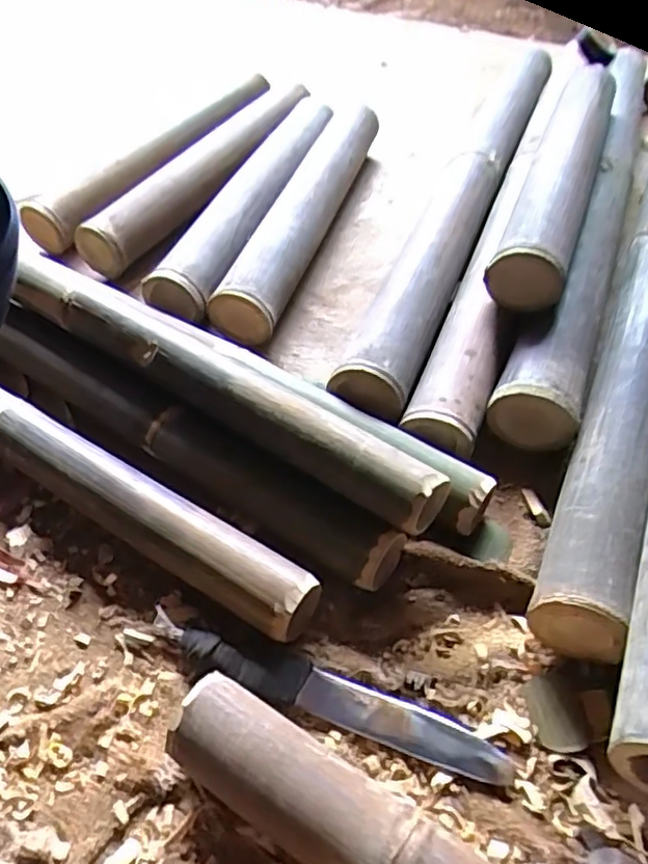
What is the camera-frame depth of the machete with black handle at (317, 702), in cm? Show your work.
Edge pixels: (153, 627), (514, 768)
Physical size across the view ~ 29.3 cm
Size in the image = sqrt((514 - 153)**2 + (768 - 627)**2) = 388 px
Focal length ~ 630 px
Distance = focal length * physical size / size in the image = 630 * 29.3 / 388 = 47.6 cm
